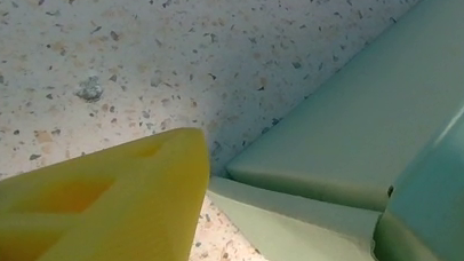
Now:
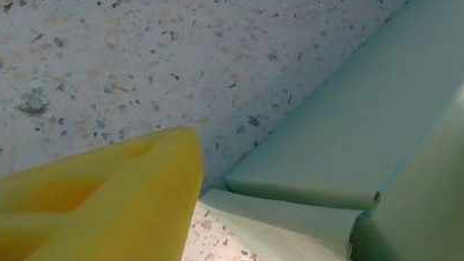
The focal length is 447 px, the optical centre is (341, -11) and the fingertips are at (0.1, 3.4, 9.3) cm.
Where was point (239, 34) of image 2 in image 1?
[270, 42]
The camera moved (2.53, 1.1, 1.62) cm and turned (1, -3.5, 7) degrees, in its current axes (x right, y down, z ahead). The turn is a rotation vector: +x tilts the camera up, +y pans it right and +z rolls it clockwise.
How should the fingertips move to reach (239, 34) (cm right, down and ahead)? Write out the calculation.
Match in image 1: (270, 42)
Lens distortion: small
Corrected for the turn = (270, 42) rotated by (-1, 3.5, -7) degrees = (305, 56)
Disparity in x = 305 - 239 = 66 px
Pixels from centre = 305 - 341 = -36 px
Depth = (focal length × move right - pixels from centre × move ahead) / disparity = (447 × 2.53 - (-36) × 1.62) / 66 = (1130.91 - (-58.32)) / 66 = 1189.23 / 66 = 18.0 cm
Right of the camera = (x - centre x) × depth / focal length = (239 - 341) × 18.0 / 447 = -4.1 cm
Down from the camera = (y - centre y) × depth / focal length = (34 - (-11)) × 18.0 / 447 = 1.8 cm
Offset = (right, down, depth) - fingertips = (-4.1, 1.8, 18.0) - (0.1, 3.4, 9.3) = (-4.2, -1.6, 8.7) cm
Between the fingers? no
